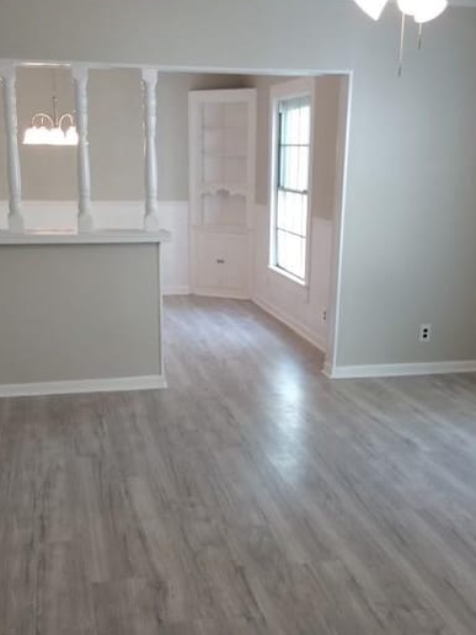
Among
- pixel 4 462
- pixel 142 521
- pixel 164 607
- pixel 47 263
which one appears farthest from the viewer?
pixel 47 263

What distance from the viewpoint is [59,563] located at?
309 cm

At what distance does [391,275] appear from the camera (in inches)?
226

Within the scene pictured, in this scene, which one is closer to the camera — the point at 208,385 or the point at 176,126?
the point at 208,385

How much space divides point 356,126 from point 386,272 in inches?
40.6

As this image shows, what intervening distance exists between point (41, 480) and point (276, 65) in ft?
9.96

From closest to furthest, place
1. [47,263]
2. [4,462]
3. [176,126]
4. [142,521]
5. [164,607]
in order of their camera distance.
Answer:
[164,607], [142,521], [4,462], [47,263], [176,126]

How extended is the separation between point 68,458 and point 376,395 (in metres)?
2.23

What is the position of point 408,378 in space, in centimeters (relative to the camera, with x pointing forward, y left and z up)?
(583, -126, -45)

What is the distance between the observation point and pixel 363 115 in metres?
5.48

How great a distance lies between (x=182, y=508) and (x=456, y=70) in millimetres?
3690

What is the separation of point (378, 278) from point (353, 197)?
0.61 m

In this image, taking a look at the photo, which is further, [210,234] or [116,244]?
[210,234]

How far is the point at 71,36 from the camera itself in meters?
4.95

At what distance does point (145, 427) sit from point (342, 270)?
1.88m

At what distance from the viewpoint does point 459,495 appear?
3822 mm

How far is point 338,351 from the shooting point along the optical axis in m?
5.75

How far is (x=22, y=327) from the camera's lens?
5213 mm

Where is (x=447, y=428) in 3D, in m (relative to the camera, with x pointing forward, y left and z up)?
(4.78, -1.28, -0.68)

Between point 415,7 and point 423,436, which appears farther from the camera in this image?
point 423,436

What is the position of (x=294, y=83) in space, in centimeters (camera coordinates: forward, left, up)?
(716, -50, 204)

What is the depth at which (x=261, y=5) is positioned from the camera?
5.15 meters

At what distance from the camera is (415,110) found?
219 inches
